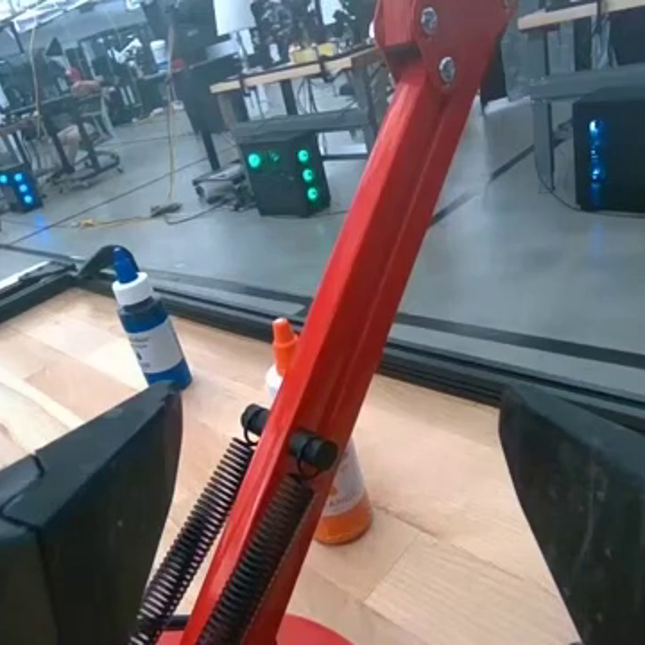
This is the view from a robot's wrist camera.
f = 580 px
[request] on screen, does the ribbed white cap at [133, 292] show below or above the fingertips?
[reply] The ribbed white cap at [133, 292] appears above the fingertips in the picture.
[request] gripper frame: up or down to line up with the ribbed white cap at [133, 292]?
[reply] Move the gripper down.
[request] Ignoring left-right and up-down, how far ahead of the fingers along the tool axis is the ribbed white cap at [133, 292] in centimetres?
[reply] Approx. 30.7 cm.
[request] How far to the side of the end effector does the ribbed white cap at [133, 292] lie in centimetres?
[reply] Around 12.7 cm left.
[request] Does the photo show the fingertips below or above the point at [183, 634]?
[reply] In the photo, the fingertips are above the point at [183, 634].
